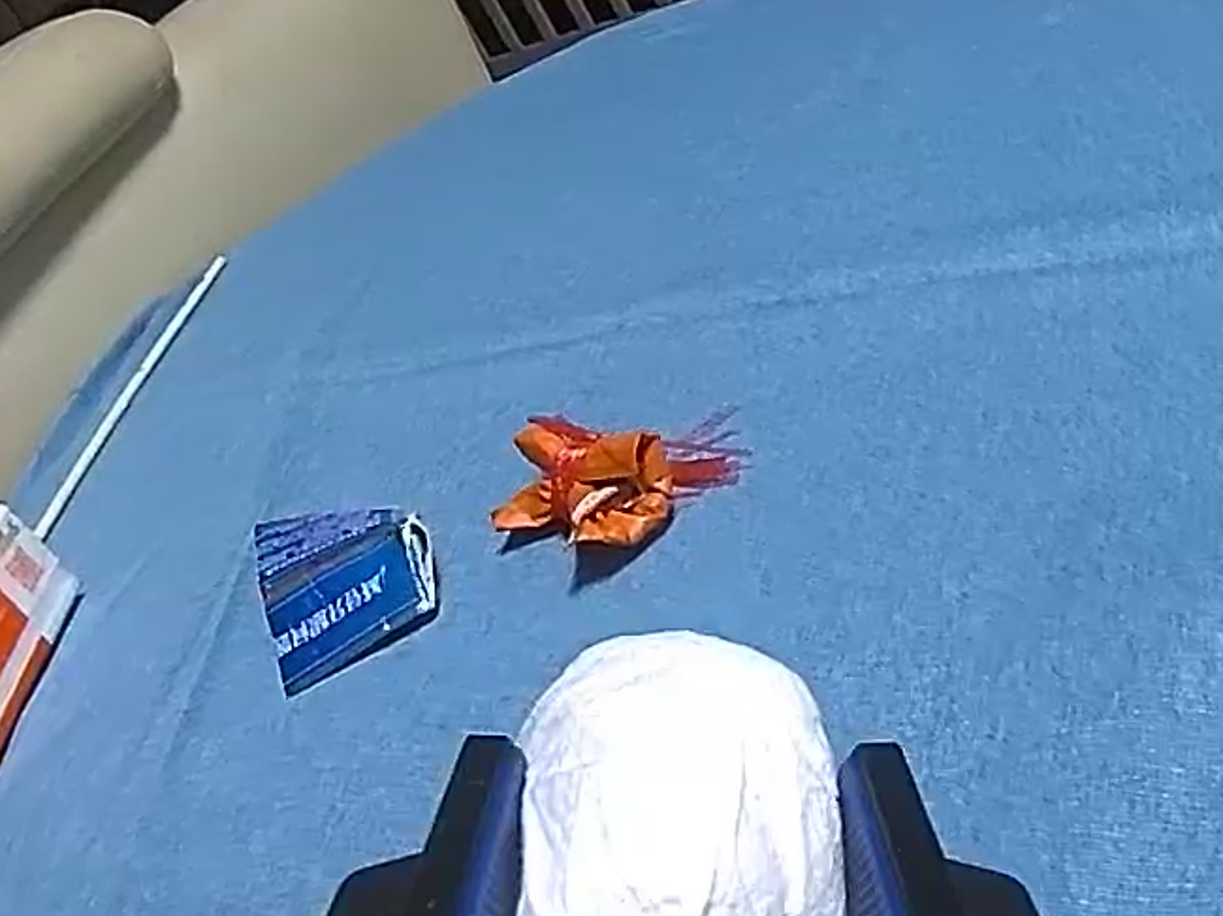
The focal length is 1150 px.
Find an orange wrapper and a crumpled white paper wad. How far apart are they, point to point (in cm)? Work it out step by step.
Orange wrapper: at (593, 480), depth ≈ 40.4 cm
Crumpled white paper wad: at (678, 871), depth ≈ 9.9 cm
Difference in the image plane ≈ 3.9 cm
Depth difference = 40.4 − 9.9 = 30.5 cm
Straight-line distance = √(difference in the image plane² + depth difference²) = √(3.9² + 30.5²) = 30.7 cm
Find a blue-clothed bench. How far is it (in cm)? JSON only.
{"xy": [932, 194], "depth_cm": 48.7}
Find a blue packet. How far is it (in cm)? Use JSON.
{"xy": [343, 599], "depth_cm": 42.6}
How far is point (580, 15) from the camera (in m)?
2.324
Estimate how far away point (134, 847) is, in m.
0.396
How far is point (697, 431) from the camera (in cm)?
43.4
